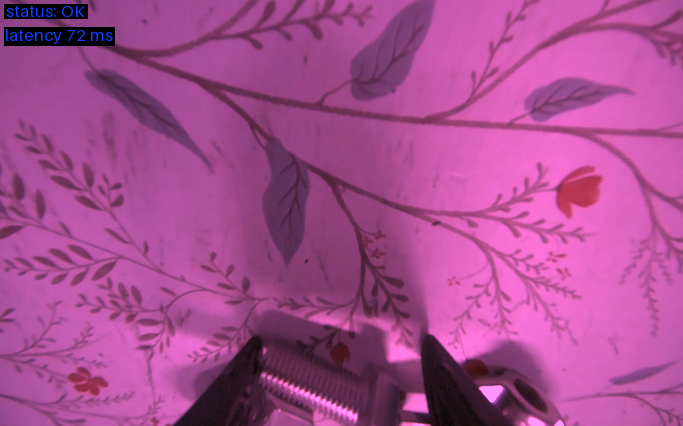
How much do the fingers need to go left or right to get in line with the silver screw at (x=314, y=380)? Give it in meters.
0.010 m left.

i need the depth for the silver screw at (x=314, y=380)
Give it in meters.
0.090 m.

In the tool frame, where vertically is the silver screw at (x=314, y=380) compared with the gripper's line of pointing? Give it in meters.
0.005 m down.

